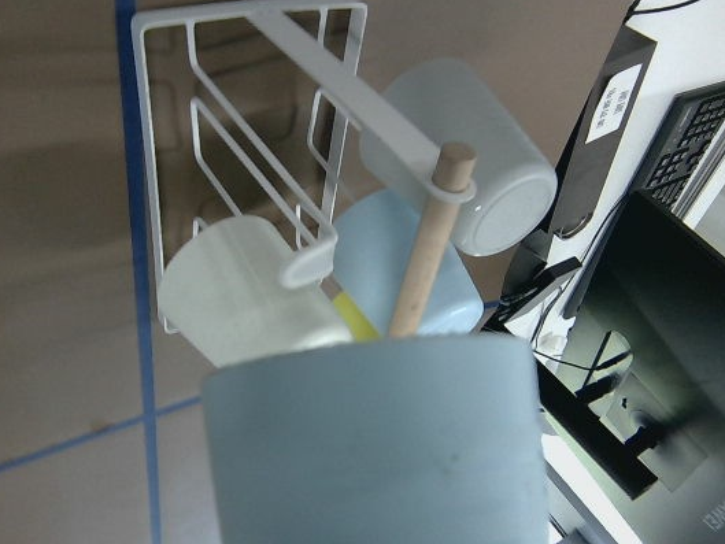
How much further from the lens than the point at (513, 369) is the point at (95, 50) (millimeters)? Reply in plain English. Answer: Behind the point at (513, 369), at a greater camera distance, sits the point at (95, 50), by 222 mm.
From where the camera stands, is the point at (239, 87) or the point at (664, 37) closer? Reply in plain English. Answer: When the point at (239, 87) and the point at (664, 37) are compared by distance to the camera, the closer is the point at (239, 87).
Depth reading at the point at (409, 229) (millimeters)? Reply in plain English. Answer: The camera is separated from the point at (409, 229) by 349 mm.
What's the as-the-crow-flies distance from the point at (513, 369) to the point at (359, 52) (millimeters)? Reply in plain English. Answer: Going straight from the point at (513, 369) to the point at (359, 52) covers 345 mm.
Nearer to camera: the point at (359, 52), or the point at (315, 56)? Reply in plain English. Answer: Of the point at (359, 52) and the point at (315, 56), nearest the camera position is the point at (315, 56).
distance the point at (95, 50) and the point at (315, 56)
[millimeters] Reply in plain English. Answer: The actual distance between the point at (95, 50) and the point at (315, 56) is close to 109 mm.
